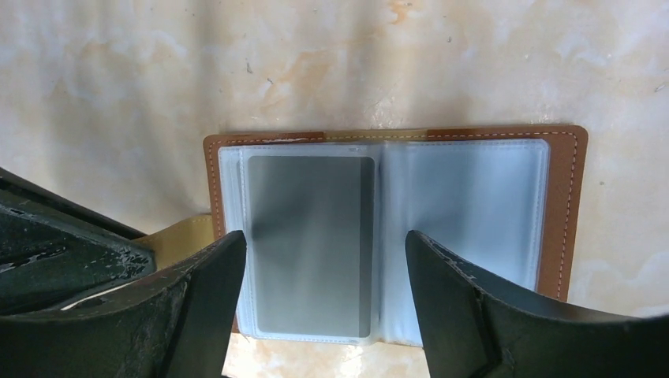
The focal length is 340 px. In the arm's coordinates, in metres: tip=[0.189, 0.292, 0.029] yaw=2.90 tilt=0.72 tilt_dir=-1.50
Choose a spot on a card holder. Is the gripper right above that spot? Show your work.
Card holder: pixel (326, 200)
Spot straight below the gripper: (327, 236)
Offset right in the picture ≈ -0.001 m
Offset up in the picture ≈ 0.016 m
Picture right, in the arm's axes = (cos(yaw), sin(yaw)) = (cos(2.90), sin(2.90)) = (-0.971, 0.239)
Picture up, in the arm's axes = (-sin(yaw), cos(yaw)) = (-0.239, -0.971)
Move = offset right · picture right + offset up · picture up = -0.001 · (-0.971, 0.239) + 0.016 · (-0.239, -0.971) = (-0.003, -0.016) m
Goal = tip + move = (0.189, 0.292) + (-0.003, -0.016) = (0.186, 0.276) m
Length of the move = √((-0.003)² + (-0.016)²) = 0.016 m
Lined up (within 0.02 m)? 0.016 < 0.02, so yes
